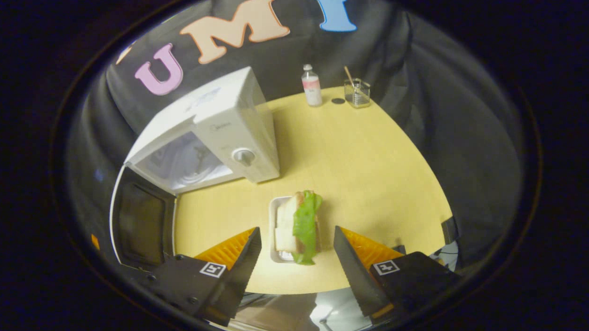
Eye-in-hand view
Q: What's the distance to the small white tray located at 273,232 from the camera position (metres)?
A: about 0.283 metres
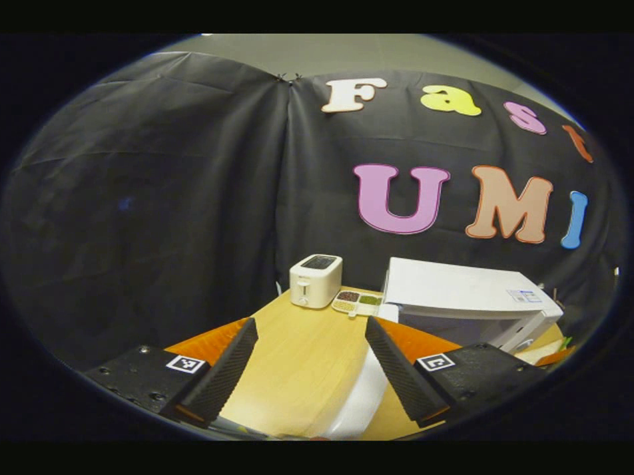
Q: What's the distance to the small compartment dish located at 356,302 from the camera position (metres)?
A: about 0.695 metres
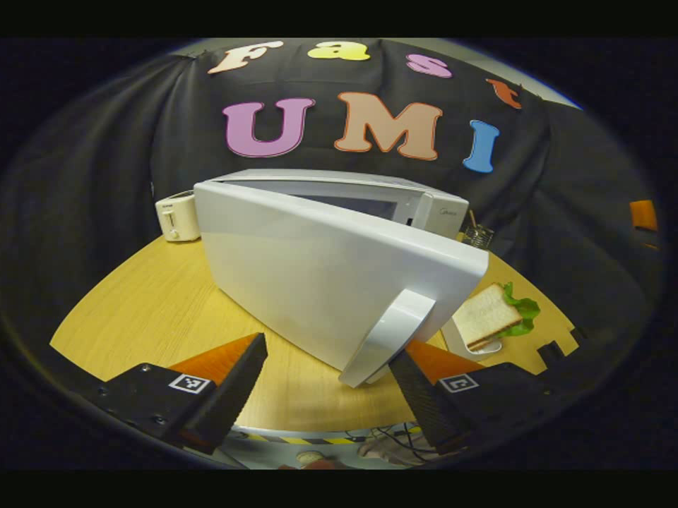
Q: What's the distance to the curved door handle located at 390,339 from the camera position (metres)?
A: about 0.116 metres
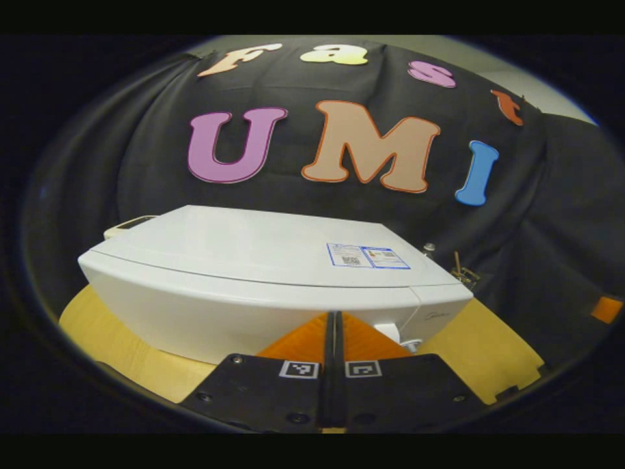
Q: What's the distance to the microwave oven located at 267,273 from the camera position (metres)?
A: about 0.170 metres
